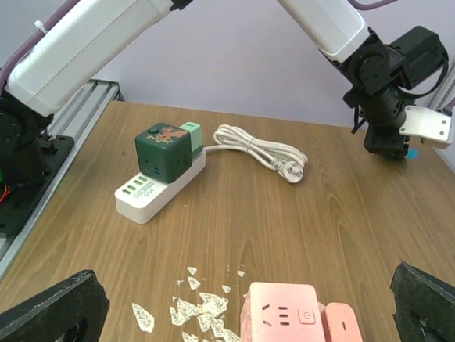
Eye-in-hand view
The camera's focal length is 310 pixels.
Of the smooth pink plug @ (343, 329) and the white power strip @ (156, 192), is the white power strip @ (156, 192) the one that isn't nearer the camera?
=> Yes
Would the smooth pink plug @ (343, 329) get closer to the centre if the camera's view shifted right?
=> Yes
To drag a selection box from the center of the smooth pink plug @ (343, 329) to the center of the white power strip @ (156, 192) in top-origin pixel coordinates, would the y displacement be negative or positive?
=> Negative
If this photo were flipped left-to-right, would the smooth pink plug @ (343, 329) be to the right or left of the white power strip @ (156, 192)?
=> Left
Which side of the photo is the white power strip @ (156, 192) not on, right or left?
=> Right
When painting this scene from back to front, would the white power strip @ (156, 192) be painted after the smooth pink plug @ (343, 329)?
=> No
